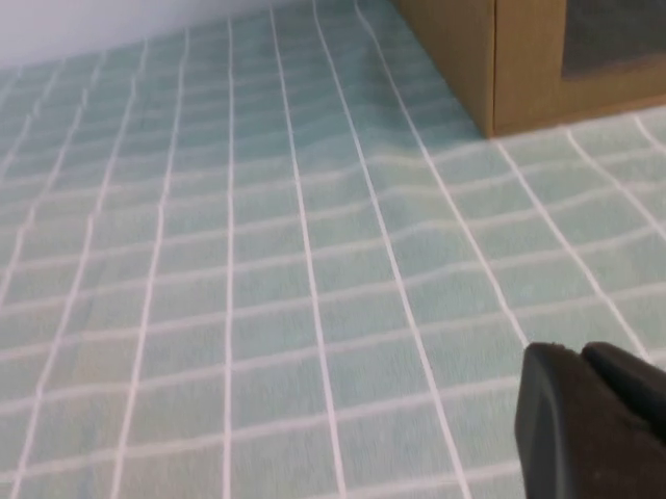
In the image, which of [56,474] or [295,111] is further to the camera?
[295,111]

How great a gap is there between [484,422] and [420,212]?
150 mm

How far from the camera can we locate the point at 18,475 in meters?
0.27

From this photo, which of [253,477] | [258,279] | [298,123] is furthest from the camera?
[298,123]

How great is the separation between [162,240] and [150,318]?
69 mm

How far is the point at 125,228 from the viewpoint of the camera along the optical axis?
1.335 ft

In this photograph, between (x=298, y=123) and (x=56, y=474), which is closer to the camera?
(x=56, y=474)

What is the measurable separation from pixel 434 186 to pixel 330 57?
0.795 feet

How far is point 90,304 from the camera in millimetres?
352

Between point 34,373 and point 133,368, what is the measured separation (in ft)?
0.17

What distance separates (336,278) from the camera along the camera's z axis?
0.34 metres

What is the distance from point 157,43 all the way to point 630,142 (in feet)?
1.64

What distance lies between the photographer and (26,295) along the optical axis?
0.37 metres

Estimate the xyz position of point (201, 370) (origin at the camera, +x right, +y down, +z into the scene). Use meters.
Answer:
(-0.063, 0.054, 0.300)

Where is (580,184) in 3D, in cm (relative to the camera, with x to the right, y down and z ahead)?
(14.3, -4.2, 37.2)

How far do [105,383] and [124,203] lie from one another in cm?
16.4

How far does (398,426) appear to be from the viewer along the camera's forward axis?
25.9 centimetres

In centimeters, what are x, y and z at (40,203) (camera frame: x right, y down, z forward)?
(-20.7, -3.7, 44.9)

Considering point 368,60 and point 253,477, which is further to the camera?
point 368,60

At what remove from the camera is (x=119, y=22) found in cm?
70.4

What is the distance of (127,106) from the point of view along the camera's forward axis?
561 millimetres

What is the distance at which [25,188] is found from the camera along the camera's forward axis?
469mm

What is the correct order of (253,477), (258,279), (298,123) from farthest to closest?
(298,123)
(258,279)
(253,477)
